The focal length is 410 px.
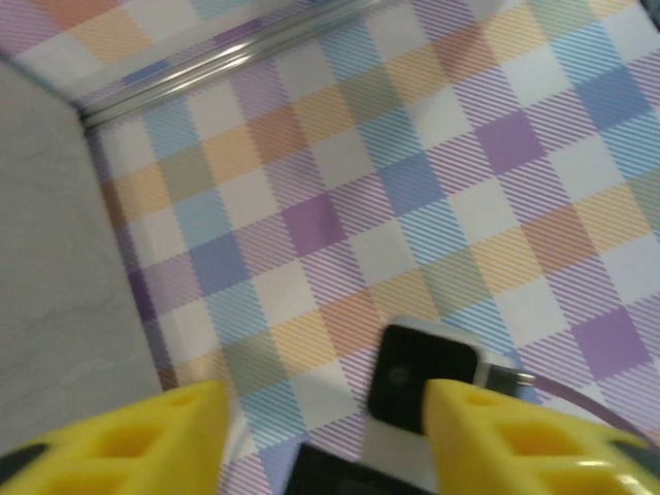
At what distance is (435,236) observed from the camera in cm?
66.2

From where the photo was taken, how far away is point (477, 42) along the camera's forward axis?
0.697 meters

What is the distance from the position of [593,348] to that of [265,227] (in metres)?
0.552

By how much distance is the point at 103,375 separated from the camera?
48.4 cm

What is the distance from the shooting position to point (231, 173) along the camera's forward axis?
71.4 centimetres

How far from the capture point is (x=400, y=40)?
713 mm

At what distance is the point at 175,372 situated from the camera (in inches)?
26.54

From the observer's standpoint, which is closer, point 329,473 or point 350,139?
point 329,473

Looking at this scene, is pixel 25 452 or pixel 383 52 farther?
pixel 383 52

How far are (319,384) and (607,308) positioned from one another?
46.3 centimetres

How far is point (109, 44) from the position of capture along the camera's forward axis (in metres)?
0.616

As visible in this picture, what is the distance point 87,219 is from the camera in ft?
1.901

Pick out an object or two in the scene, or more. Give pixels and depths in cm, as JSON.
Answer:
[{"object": "plaid wall", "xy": [433, 155], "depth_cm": 68.1}]

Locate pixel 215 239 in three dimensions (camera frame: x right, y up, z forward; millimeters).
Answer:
(-189, 16, 701)

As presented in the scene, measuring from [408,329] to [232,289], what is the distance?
555mm

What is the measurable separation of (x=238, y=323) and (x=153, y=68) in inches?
18.28

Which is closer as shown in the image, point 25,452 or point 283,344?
point 25,452

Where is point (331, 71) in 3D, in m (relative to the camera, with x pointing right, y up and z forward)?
(0.013, 0.315, 0.719)
